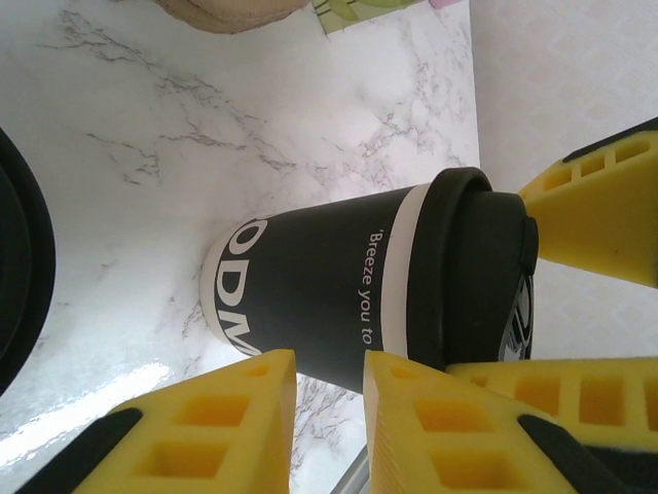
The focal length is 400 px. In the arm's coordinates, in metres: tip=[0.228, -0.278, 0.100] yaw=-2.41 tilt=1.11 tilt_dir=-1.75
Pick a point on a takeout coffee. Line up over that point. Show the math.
Takeout coffee: pixel (330, 289)
Going straight down, the gripper lands at: (120, 335)
Offset right in the picture ≈ 0.023 m
Offset up in the picture ≈ 0.018 m
Picture right, in the arm's axes = (cos(yaw), sin(yaw)) = (cos(-2.41), sin(-2.41)) = (-0.744, -0.668)
Picture up, in the arm's axes = (-sin(yaw), cos(yaw)) = (0.668, -0.744)
Move = offset right × picture right + offset up × picture up = 0.023 × (-0.744, -0.668) + 0.018 × (0.668, -0.744) = (-0.005, -0.029) m
New position = tip + move = (0.228, -0.278) + (-0.005, -0.029) = (0.223, -0.307) m
Length of the move = √((-0.005)² + (-0.029)²) = 0.029 m
Lined up before moving (within 0.02 m)? 0.029 ≥ 0.02, so no
